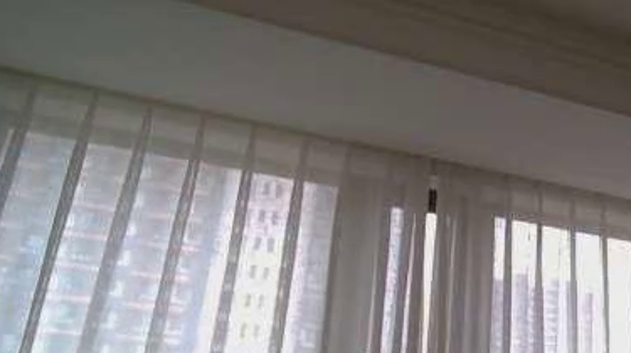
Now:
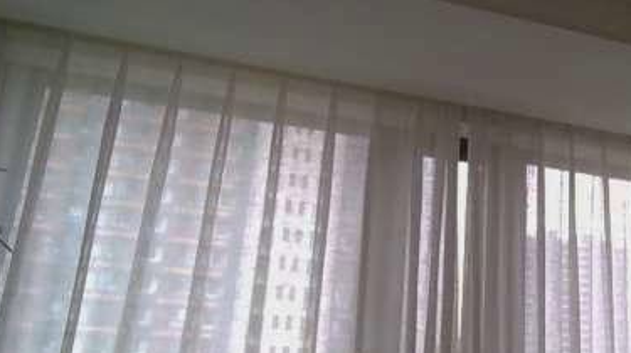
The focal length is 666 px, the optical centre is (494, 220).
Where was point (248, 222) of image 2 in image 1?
[214, 257]
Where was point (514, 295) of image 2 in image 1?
[478, 341]
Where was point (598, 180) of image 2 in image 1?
[565, 233]
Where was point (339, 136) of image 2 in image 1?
[308, 184]
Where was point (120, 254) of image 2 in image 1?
[78, 287]
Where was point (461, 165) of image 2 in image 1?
[430, 214]
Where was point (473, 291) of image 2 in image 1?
[438, 337]
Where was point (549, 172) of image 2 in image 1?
[517, 224]
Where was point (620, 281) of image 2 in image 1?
[584, 331]
